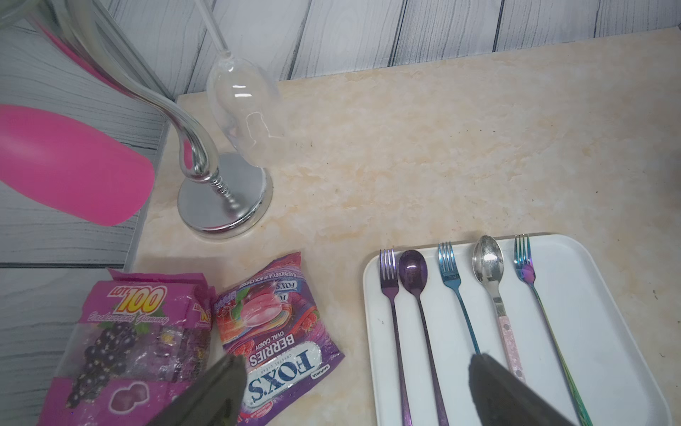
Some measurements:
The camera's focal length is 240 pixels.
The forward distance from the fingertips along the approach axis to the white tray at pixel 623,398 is 8.7 cm.
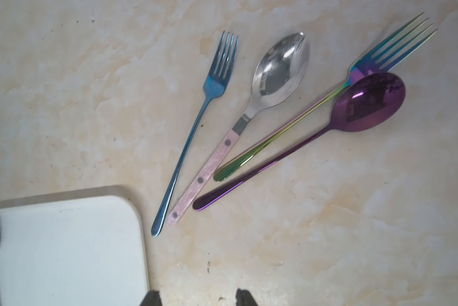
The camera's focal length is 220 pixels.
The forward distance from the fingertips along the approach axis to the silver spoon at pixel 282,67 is 16.4 cm.
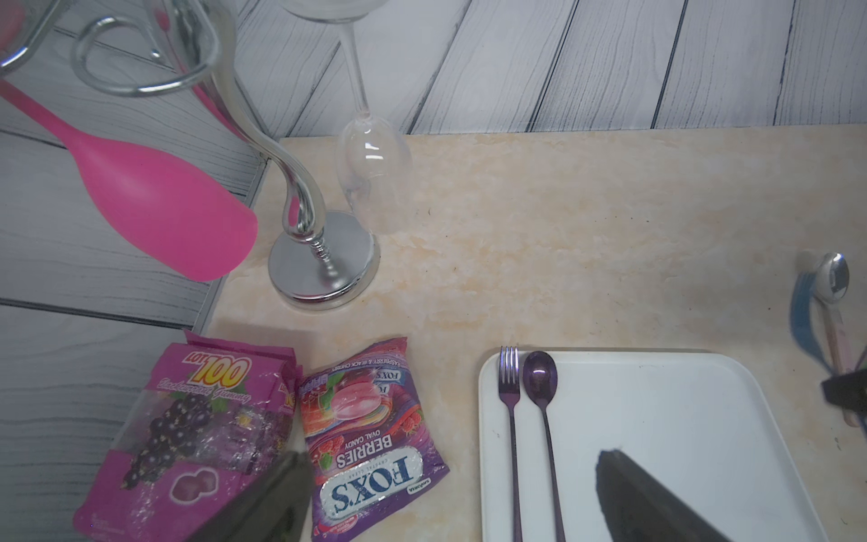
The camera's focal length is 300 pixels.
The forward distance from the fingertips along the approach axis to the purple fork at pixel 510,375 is 19.2 cm.
